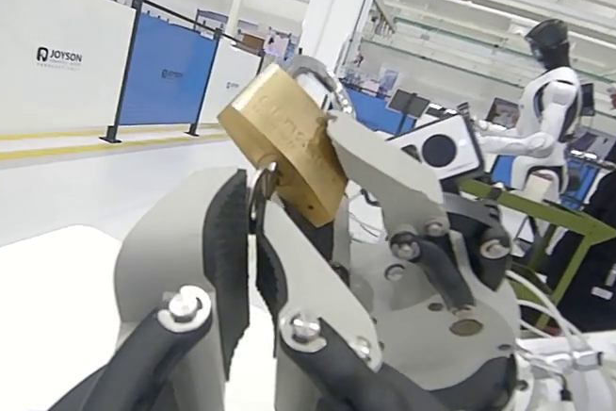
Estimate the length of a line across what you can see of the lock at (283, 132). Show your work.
True size ≈ 5.4 cm
Edges: (244, 89), (341, 197)
Size in the image = √((341 - 244)² + (197 - 89)²) = 145 px
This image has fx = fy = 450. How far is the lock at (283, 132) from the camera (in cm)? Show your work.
Distance from the camera = focal length · true size / size in the image = 450 · 5.4 / 145 = 16.8 cm
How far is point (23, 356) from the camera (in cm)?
44.4
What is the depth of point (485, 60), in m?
7.018
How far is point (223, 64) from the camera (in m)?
4.784
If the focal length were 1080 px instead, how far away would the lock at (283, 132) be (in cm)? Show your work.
Distance from the camera = focal length · true size / size in the image = 1080 · 5.4 / 145 = 40.2 cm
